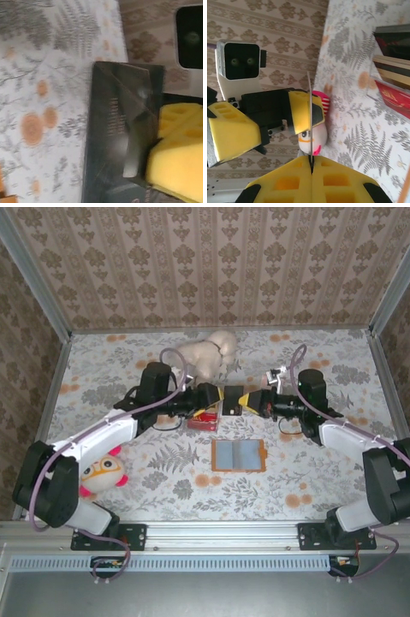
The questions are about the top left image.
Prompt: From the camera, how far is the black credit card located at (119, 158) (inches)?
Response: It's 5.0 inches away.

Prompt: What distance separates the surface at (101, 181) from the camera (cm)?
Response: Close to 11.9 centimetres.

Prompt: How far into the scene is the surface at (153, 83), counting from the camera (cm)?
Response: The camera is 13.9 centimetres from the surface at (153, 83).

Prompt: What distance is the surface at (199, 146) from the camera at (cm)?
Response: Somewhere near 14.4 centimetres.

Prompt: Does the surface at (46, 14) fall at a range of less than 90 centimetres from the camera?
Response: Yes.

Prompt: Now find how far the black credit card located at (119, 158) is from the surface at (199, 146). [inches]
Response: Somewhere around 1.6 inches.

